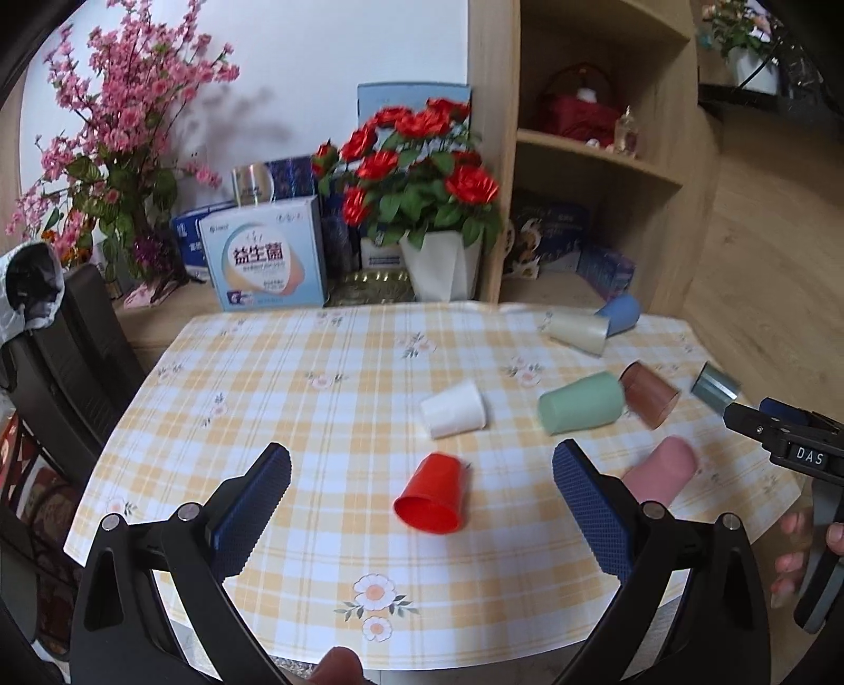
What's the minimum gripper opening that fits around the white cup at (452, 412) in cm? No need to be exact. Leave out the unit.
7
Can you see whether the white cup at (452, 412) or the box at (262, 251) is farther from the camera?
box
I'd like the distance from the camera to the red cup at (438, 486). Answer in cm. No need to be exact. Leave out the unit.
28
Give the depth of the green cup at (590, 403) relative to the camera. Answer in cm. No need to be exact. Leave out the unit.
36
